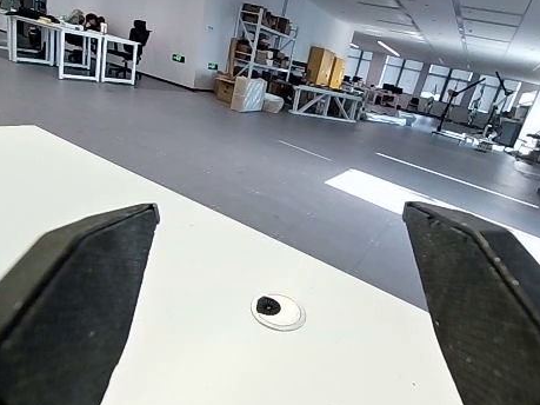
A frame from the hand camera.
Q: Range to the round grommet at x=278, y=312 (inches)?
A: 15
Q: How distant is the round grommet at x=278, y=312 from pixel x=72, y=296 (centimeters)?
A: 32
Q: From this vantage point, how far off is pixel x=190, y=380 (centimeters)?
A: 28
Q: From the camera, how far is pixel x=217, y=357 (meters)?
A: 0.30
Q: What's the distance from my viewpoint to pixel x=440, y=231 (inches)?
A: 3
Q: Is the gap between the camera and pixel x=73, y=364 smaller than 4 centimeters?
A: No
